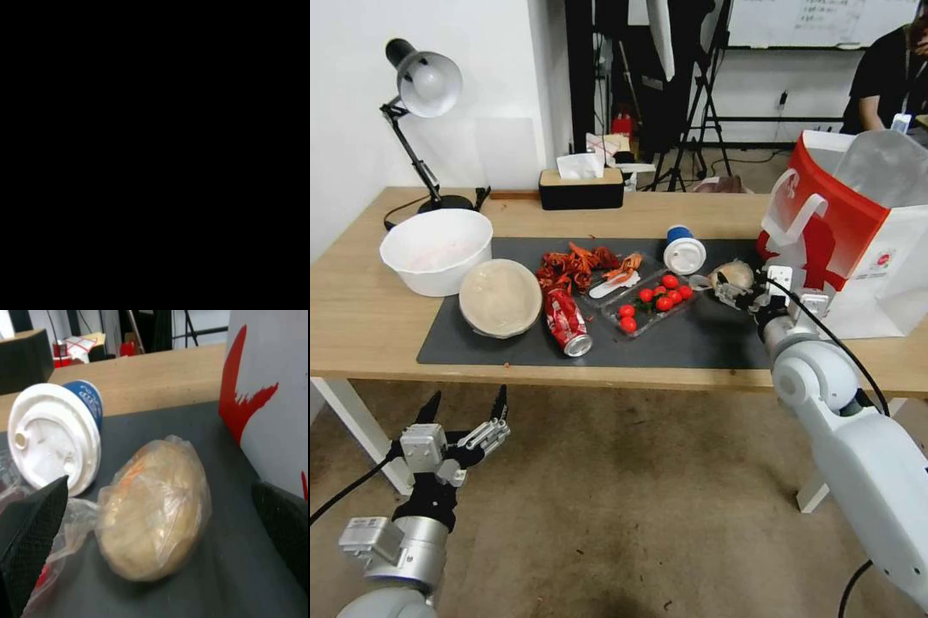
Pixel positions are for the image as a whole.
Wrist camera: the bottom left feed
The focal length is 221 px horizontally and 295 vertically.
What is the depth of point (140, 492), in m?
0.134
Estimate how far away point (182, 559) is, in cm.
14.2
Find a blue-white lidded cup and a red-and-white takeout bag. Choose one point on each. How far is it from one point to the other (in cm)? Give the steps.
Blue-white lidded cup: pixel (58, 432), depth ≈ 20.0 cm
Red-and-white takeout bag: pixel (298, 400), depth ≈ 13.4 cm
Offset in the image plane ≈ 17.2 cm
Depth offset = 20.0 − 13.4 = 6.6 cm
Total distance = √(offset in the image plane² + depth offset²) = √(17.2² + 6.6²) = 18.4 cm
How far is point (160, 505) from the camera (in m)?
0.129
